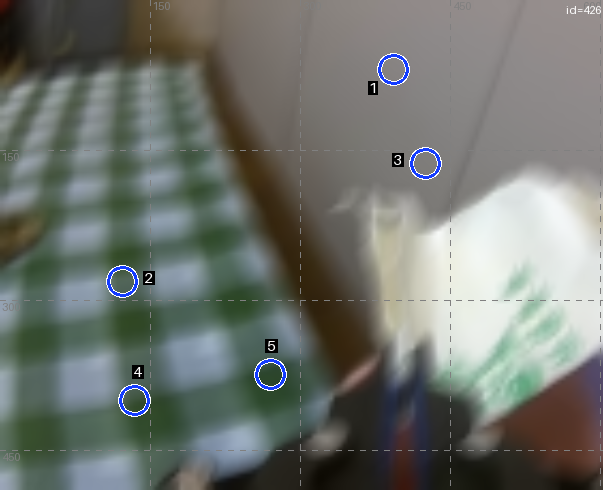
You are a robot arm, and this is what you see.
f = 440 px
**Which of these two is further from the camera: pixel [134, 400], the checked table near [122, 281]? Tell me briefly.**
My answer is the checked table near [122, 281].

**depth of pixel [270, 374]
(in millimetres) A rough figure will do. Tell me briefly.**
Maybe 207 mm.

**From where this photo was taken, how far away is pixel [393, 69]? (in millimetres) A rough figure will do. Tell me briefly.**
Close to 453 mm.

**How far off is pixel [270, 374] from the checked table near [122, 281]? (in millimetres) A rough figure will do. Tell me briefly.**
Just about 108 mm.

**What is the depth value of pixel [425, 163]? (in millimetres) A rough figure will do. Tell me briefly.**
Depth: 423 mm.

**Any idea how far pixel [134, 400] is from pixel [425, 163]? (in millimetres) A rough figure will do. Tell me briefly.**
roughly 350 mm

